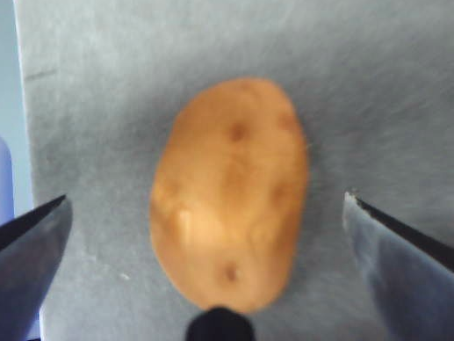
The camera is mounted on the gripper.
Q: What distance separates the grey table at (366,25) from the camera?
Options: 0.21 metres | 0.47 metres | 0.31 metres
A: 0.21 metres
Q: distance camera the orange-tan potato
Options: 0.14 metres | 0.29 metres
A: 0.14 metres
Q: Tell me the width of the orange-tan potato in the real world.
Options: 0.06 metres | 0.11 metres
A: 0.06 metres
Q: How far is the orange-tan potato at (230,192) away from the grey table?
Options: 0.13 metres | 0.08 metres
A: 0.13 metres
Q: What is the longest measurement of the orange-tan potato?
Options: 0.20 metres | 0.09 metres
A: 0.09 metres
